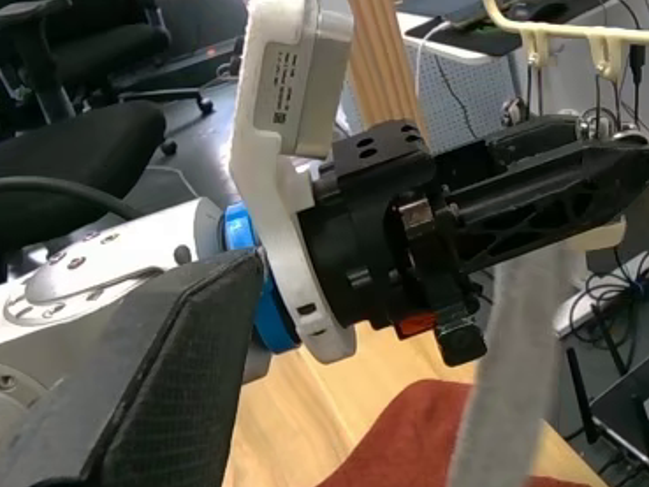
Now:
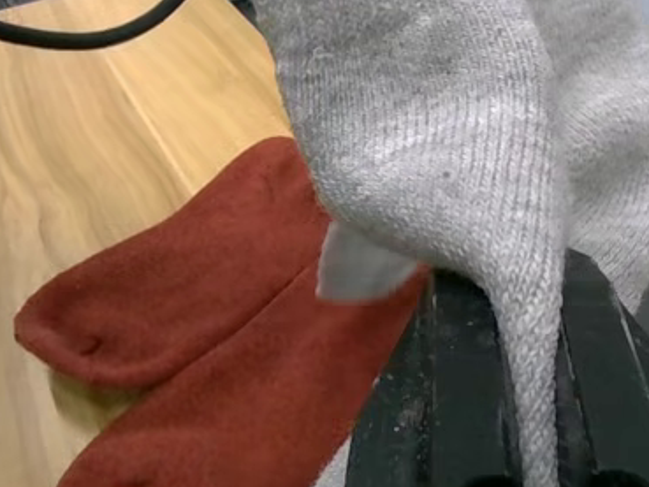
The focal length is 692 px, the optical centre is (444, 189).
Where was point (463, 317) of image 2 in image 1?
on the gripper
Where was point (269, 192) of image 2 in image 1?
[418, 439]
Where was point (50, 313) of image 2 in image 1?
out of view
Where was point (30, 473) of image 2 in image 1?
out of view
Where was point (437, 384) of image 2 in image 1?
on the gripper
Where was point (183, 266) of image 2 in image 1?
out of view
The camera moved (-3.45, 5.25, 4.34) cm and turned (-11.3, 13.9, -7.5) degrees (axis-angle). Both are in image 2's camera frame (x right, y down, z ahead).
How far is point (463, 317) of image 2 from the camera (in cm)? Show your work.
Match in image 1: it moves with the camera, so can't triangulate
Depth by eye ≈ 7.0 cm
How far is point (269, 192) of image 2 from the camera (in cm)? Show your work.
Match in image 1: (418, 439)
Lens distortion: small
Without the rotation = (418, 439) rotated by (11.3, -13.9, 7.5) degrees = (227, 284)
Parallax in y = 284 - 192 = 92 px
Pixels from centre = 284 - 189 = 95 px
Depth = (focal length · move down - pixels from centre · move ahead) / parallax = (692 · 5.25 - 95 · 4.34) / 92 = (3633 - 412.3) / 92 = 3220.7 / 92 = 35.0 cm
